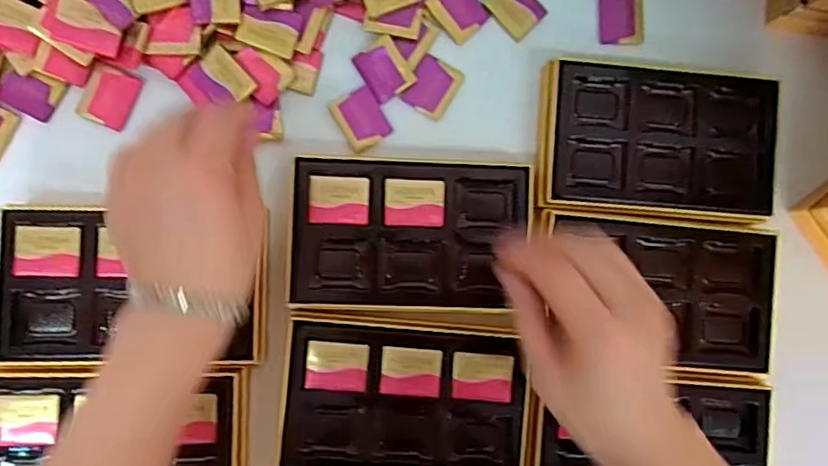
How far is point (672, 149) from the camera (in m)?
0.396
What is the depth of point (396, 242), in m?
0.384
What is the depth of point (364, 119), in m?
0.411
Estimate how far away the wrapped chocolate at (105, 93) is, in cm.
40.3
